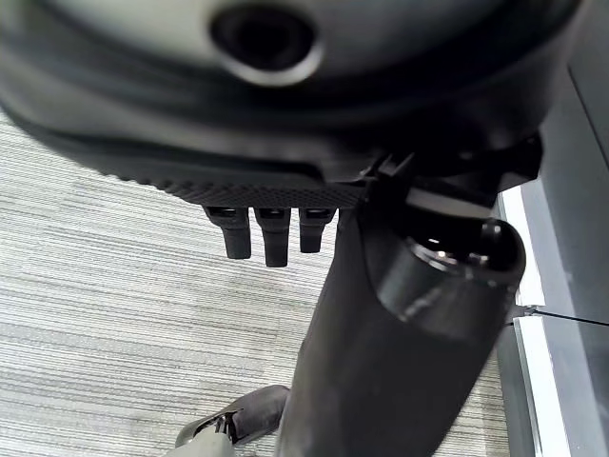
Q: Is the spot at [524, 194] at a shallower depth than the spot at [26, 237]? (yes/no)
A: no
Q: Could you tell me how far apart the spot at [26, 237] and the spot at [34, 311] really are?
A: roughly 13.7 cm
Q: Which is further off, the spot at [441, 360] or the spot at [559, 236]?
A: the spot at [559, 236]
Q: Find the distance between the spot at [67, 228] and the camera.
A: roughly 53.0 cm
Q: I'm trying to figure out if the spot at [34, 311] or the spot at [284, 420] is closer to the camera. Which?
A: the spot at [284, 420]
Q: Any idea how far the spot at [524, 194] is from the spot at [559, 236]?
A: roughly 11.2 cm
